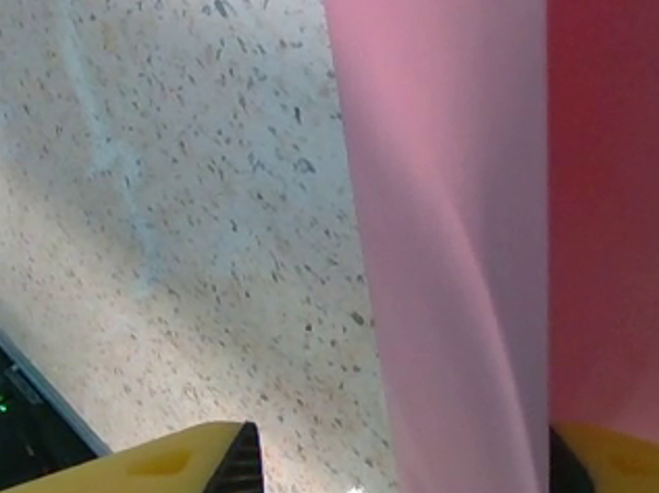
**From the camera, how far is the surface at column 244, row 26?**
16.8 cm.

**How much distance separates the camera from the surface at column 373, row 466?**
Somewhere near 21.2 cm.

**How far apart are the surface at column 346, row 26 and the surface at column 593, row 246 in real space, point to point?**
I'd say 5.9 cm.

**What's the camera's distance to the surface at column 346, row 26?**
Roughly 14.1 cm from the viewpoint.

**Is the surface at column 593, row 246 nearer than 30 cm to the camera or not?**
yes

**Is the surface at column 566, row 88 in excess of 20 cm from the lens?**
no

